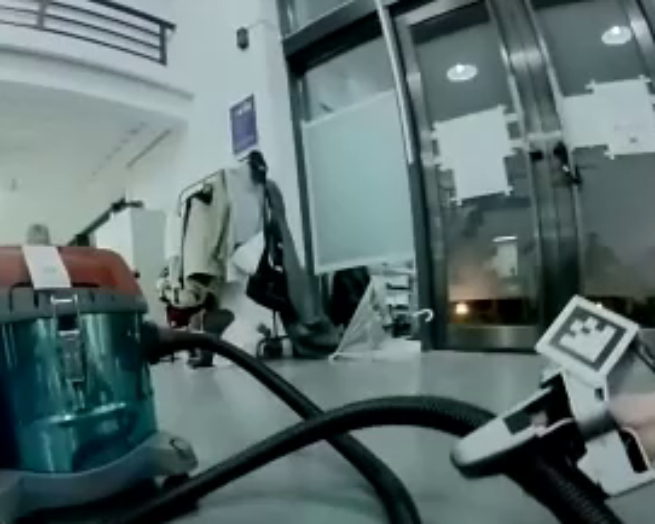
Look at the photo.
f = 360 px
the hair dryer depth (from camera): can't see any hair dryer
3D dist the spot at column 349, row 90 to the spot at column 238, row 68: 0.99m
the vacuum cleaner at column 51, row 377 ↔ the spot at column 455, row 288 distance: 2.45m
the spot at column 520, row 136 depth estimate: 2.34m
